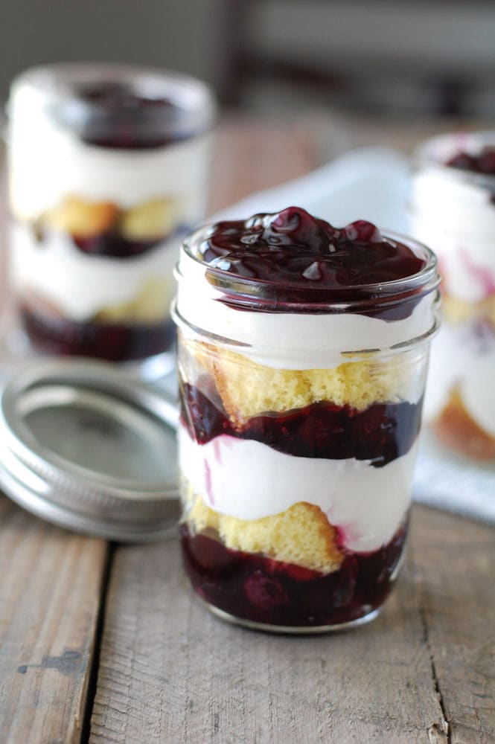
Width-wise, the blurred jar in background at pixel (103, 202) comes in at 7.4 cm.
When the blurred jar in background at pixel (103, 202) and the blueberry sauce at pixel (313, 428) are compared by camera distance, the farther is the blurred jar in background.
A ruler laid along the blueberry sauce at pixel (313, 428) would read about 6.2 cm.
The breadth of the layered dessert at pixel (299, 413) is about 6.3 cm.
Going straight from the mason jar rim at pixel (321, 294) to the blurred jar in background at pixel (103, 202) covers 19.1 cm.
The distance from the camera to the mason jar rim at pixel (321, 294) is 36.5 cm.
